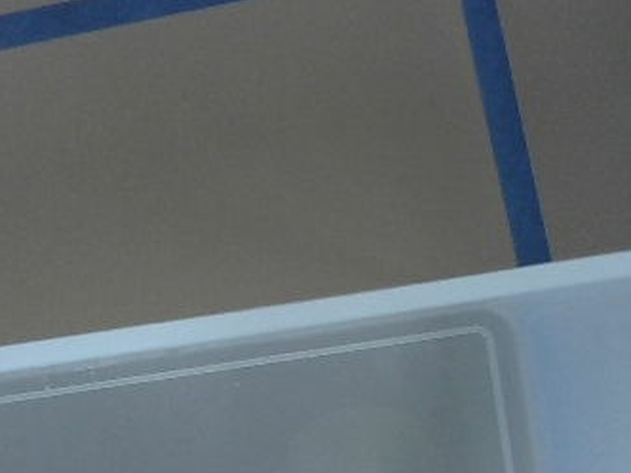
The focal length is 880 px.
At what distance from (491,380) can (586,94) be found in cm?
8.9

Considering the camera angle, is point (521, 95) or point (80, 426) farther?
point (521, 95)

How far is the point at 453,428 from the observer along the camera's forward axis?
253 mm

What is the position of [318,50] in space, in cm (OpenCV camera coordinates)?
(0.1, -5.4, 26.2)

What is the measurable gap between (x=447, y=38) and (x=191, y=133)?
80 mm

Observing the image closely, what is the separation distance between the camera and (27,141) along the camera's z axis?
25.3 cm

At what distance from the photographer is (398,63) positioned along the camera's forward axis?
10.37 inches

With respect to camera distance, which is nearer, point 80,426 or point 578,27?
point 80,426

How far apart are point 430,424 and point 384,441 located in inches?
0.55

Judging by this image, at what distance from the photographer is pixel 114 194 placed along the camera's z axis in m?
0.254

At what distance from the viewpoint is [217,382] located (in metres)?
0.249

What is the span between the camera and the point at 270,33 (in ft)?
0.857

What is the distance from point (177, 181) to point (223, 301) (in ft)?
0.122

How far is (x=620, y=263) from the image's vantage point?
0.161 metres

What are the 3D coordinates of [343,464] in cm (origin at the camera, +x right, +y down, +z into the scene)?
(0.8, 6.6, 25.0)

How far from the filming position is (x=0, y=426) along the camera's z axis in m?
0.244

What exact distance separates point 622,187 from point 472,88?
0.173ft

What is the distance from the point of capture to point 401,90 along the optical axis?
0.863 ft

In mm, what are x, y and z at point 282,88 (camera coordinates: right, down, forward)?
(-10, -43, 260)
